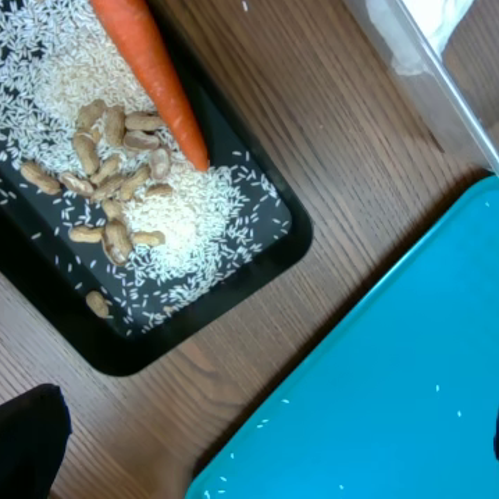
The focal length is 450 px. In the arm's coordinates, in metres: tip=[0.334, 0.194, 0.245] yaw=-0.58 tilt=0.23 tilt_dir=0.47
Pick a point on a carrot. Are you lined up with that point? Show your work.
Carrot: pixel (145, 47)
Going straight down, the gripper lands at: (244, 208)
Error right in the image ≈ -0.061 m
Error up in the image ≈ 0.105 m
Image right, in the arm's axes = (cos(yaw), sin(yaw)) = (cos(-0.58), sin(-0.58)) = (0.836, -0.548)
Image up, in the arm's axes = (-sin(yaw), cos(yaw)) = (0.548, 0.836)
Move = error right * image right + error up * image up = -0.061 * (0.836, -0.548) + 0.105 * (0.548, 0.836) = (0.007, 0.121) m
Target = tip + move = (0.334, 0.194) + (0.007, 0.121) = (0.341, 0.315) m
Length of the move = sqrt(0.007^2 + 0.121^2) = 0.121 m
Lined up (within 0.02 m)? 0.121 >= 0.02, so no
